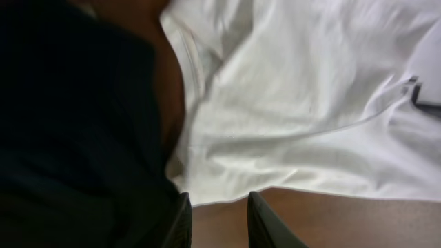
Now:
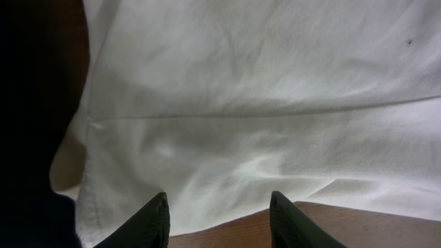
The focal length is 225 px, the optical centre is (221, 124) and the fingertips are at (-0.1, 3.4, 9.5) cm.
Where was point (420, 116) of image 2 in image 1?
[325, 139]
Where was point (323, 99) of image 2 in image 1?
[279, 134]
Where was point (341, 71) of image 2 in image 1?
[284, 123]
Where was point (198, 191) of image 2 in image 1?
[229, 178]
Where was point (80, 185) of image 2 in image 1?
[181, 176]
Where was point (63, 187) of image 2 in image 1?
[171, 177]
